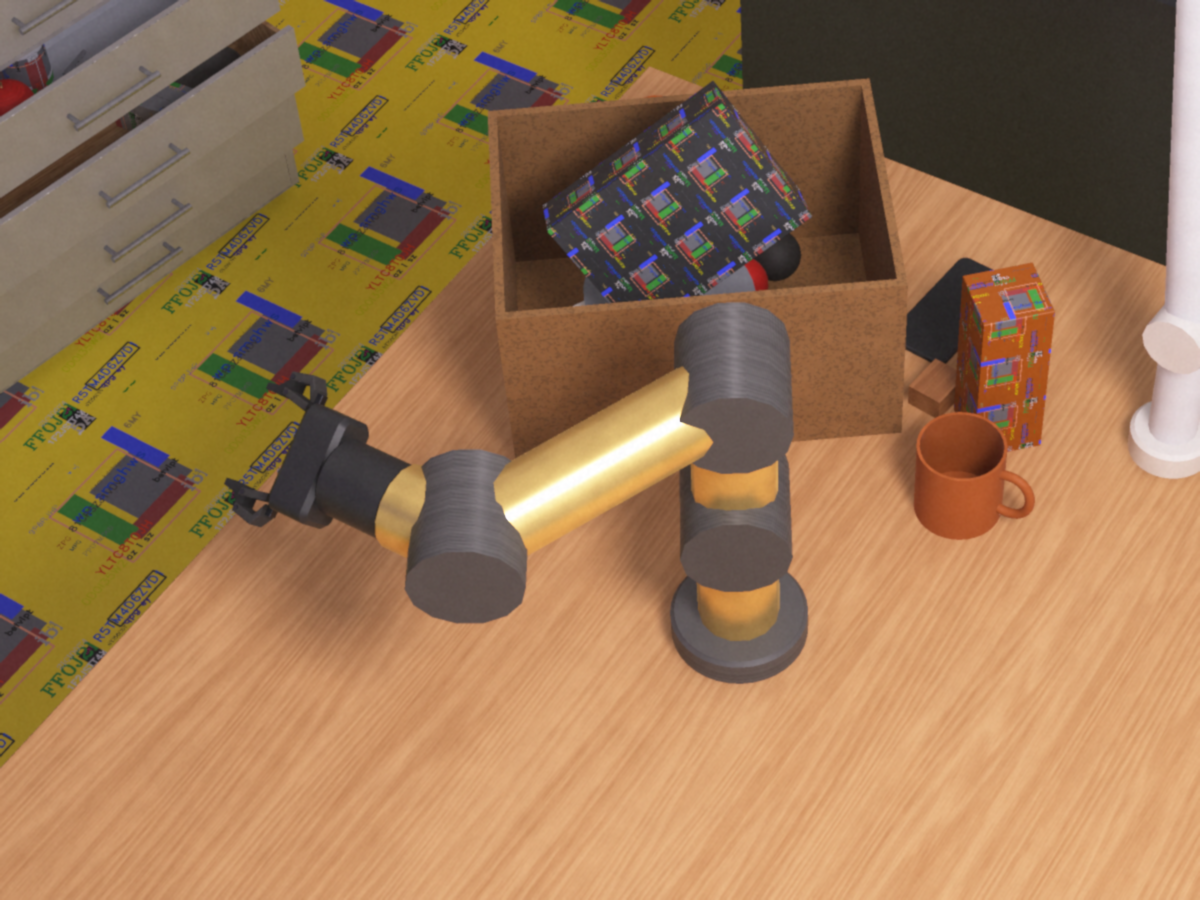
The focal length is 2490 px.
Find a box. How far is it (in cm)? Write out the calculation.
Pixel: (1005, 351)
Endpoints: (958, 352), (1049, 358)
Apparent span = sqrt((1049 - 958)**2 + (358 - 352)**2) = 91 px
Physical span ~ 9.2 cm
Depth = focal length * physical span / apparent span = 2490 * 9.2 / 91 = 251.7 cm
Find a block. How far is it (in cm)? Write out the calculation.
Pixel: (933, 389)
Endpoints: (922, 410), (947, 365)
Apparent span = sqrt((947 - 922)**2 + (410 - 365)**2) = 51 px
Physical span ~ 5.5 cm
Depth = focal length * physical span / apparent span = 2490 * 5.5 / 51 = 268.5 cm
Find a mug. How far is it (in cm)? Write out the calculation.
Pixel: (964, 477)
Endpoints: (938, 417), (986, 531)
Apparent span = sqrt((986 - 938)**2 + (531 - 417)**2) = 124 px
Physical span ~ 12.2 cm
Depth = focal length * physical span / apparent span = 2490 * 12.2 / 124 = 245.0 cm
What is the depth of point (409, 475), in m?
2.113
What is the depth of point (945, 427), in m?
2.474
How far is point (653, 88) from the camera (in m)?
2.937
